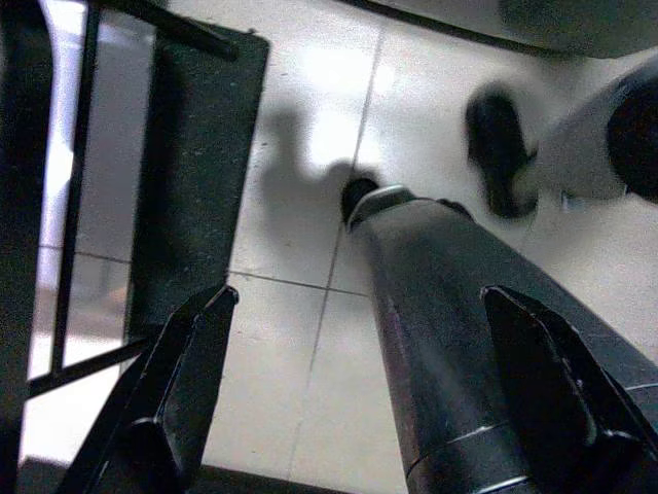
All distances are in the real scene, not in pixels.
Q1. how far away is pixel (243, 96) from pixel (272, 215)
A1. Around 0.172 meters.

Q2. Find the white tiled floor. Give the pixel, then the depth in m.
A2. (299, 268), 0.627 meters

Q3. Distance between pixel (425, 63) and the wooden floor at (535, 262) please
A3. The camera can't see the wooden floor from here.

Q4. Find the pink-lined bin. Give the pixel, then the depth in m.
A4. I don't see the pink-lined bin anywhere in the frame.

